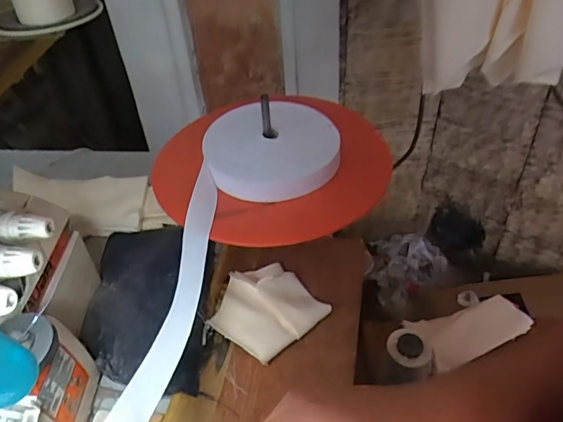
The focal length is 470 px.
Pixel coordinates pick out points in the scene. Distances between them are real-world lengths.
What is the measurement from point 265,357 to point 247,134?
21.8 centimetres

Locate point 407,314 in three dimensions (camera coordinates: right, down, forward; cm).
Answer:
(28.3, 23.4, 107.8)

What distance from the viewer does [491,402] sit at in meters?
0.315

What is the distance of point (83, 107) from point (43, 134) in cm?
60.1

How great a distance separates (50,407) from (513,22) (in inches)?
21.59

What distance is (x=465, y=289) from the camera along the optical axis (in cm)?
103.1

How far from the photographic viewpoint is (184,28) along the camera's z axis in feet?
2.760

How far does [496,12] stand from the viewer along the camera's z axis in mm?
478

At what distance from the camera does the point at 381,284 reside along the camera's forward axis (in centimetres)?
116.7

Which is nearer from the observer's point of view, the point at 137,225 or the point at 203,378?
the point at 203,378

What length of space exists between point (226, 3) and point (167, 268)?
0.568 meters

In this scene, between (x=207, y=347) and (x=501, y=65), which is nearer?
(x=207, y=347)

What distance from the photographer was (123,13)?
0.822 m

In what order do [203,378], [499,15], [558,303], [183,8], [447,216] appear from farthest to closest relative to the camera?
[447,216] > [558,303] > [183,8] > [499,15] > [203,378]

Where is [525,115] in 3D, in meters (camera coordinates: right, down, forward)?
(0.453, -0.178, 0.899)

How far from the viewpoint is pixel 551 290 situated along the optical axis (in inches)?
38.33

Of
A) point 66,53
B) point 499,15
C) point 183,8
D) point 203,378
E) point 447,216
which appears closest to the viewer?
point 203,378

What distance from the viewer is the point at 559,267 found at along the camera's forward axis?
1.022 m

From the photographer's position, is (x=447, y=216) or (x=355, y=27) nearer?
(x=355, y=27)

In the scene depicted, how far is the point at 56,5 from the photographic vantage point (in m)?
0.506

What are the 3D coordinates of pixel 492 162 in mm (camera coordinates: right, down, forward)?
(441, -101, 1008)

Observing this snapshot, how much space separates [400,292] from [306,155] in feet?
2.699

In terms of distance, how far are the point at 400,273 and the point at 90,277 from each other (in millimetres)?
885
